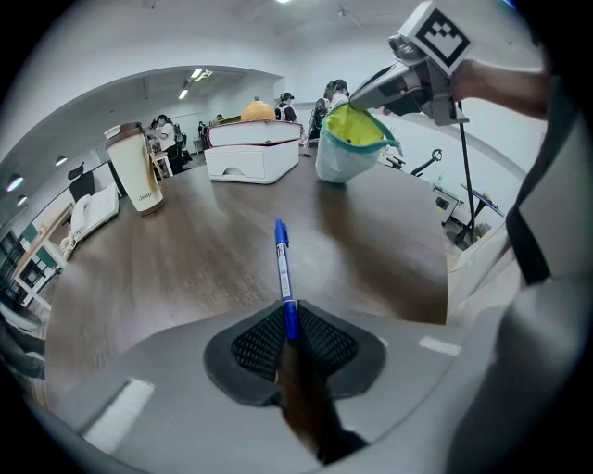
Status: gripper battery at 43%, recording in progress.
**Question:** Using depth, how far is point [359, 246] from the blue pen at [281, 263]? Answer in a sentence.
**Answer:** The distance separating point [359, 246] and the blue pen at [281, 263] is roughly 10.1 cm.

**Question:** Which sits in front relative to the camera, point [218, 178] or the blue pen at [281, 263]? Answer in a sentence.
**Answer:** Looking at point [218, 178] and the blue pen at [281, 263], what sits nearer the lens is the blue pen at [281, 263].

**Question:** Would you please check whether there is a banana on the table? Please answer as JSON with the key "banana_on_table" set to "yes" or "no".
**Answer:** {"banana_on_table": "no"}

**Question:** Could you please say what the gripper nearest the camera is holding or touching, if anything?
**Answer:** The gripper has a blue marker pen between its black fingertips.

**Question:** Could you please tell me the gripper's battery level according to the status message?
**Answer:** The gripper's battery level is 43%.

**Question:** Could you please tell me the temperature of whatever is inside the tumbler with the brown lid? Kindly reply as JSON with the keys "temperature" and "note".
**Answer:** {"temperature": null, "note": "The photo can't show how hot or cold the contents are, so I can't tell."}

